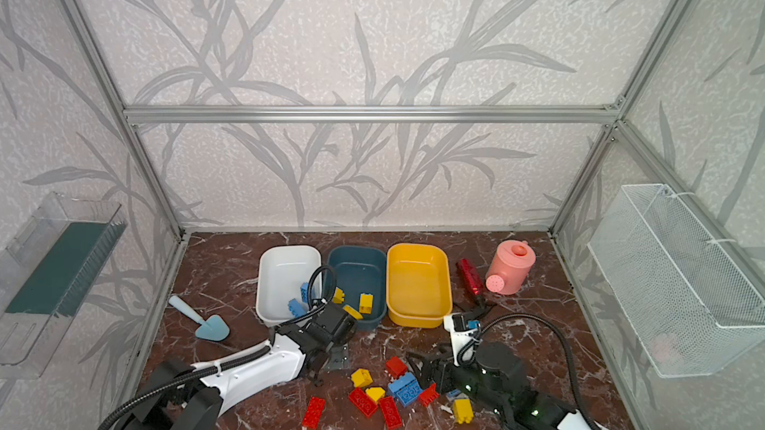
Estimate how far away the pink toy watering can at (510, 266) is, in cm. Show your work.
Real size ≈ 9.9 cm
Endpoints: (491, 261), (529, 272)
Apparent size = √((529 - 491)² + (272 - 261)²) = 40 px
Focal length ≈ 400 px
Distance from the camera = focal length · real size / apparent size = 400 · 9.9 / 40 = 99.0 cm
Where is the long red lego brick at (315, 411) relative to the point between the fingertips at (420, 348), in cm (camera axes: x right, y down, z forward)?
-21.7, 14.8, 5.9
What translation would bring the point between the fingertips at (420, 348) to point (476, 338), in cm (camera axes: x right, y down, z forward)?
7.8, -4.1, -11.4
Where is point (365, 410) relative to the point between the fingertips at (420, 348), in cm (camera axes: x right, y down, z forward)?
-10.8, 14.4, 5.4
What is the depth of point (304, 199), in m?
1.187
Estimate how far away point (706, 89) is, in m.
0.758
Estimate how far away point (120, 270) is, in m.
0.987
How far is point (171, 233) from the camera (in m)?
1.234
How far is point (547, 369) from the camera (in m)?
0.941
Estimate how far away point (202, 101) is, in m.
0.954
